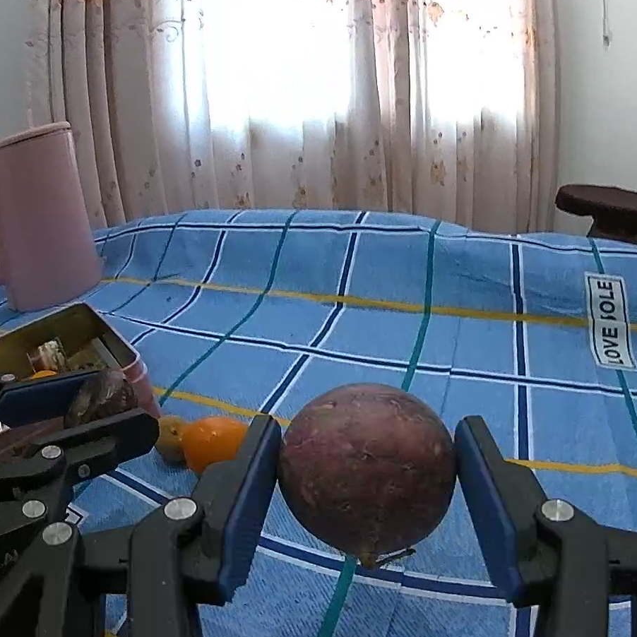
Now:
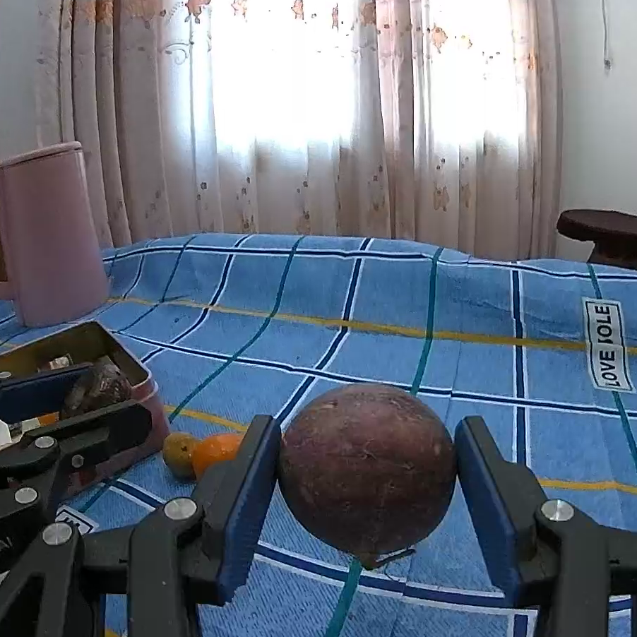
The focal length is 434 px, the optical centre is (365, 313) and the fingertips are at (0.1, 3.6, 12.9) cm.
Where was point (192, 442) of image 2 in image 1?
[182, 425]
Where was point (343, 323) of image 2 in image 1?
[338, 298]
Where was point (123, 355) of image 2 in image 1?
[113, 337]
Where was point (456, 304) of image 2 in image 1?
[455, 278]
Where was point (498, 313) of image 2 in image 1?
[497, 288]
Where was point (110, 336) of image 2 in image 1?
[100, 318]
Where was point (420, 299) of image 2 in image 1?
[417, 273]
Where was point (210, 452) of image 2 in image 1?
[200, 436]
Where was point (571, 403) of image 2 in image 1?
[574, 382]
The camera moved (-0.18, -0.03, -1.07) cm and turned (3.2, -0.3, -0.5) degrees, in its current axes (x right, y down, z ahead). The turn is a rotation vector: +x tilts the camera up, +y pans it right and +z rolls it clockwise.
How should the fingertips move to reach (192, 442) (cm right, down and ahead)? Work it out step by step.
In image 1: (182, 425)
Lens distortion: too large to triangulate
Depth ≈ 22.7 cm
Right of the camera ≈ -9.9 cm
Down from the camera ≈ 7.4 cm
Offset = (right, down, depth) - fingertips = (-9.9, 7.4, 22.7) - (0.1, 3.6, 12.9) = (-10.0, 3.8, 9.8) cm
Is that point where the fingertips would close? no
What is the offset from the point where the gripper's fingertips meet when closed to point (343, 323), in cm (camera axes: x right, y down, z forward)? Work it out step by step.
In image 1: (338, 298)
Lens distortion: small
Without the rotation = (338, 298) rotated by (-3.2, 0.3, 0.5) degrees = (340, 322)
Shift in x = 340 - 343 = -3 px, too small to triangulate
Depth ≈ 39.5 cm
Right of the camera = (x - centre x) * depth / focal length = (343 - 365) * 39.5 / 434 = -2.0 cm
Down from the camera = (y - centre y) * depth / focal length = (323 - 313) * 39.5 / 434 = 0.9 cm
Offset = (right, down, depth) - fingertips = (-2.0, 0.9, 39.5) - (0.1, 3.6, 12.9) = (-2.1, -2.7, 26.6) cm
Is that point where the fingertips would close? no
